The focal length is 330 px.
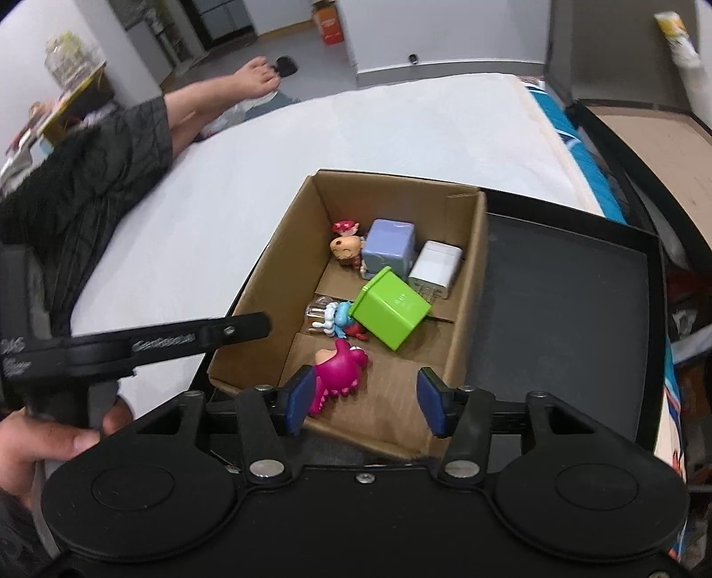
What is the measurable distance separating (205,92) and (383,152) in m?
0.428

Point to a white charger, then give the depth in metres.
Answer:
(436, 265), 0.291 metres

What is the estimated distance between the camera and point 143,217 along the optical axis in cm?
49.9

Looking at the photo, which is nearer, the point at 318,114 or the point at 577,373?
the point at 577,373

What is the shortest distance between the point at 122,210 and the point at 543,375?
0.731 meters

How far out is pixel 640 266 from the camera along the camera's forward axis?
0.267 metres

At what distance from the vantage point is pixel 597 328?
0.844ft

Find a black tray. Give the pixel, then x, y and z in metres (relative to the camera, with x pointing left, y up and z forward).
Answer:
(565,303), at (-0.191, -0.008, 0.276)

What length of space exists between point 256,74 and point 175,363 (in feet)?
2.025

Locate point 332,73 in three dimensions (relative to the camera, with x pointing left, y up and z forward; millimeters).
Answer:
(171, 1138, 1431)

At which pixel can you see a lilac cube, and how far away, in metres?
[390, 247], 0.282 metres

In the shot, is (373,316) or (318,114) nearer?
(373,316)

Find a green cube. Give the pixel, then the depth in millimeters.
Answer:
(390, 307), 247 millimeters

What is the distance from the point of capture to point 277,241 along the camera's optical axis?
256 mm

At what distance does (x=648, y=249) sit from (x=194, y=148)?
2.477 ft

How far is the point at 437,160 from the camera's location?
0.393 m

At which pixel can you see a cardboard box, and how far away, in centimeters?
[467, 285], 19.9 centimeters

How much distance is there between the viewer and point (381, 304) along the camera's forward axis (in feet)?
0.816

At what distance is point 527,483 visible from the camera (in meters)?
0.048

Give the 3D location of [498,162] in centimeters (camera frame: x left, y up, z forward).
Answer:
(-16.6, 16.6, 37.0)

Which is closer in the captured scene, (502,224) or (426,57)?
(502,224)

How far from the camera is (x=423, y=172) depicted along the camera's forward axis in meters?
0.387
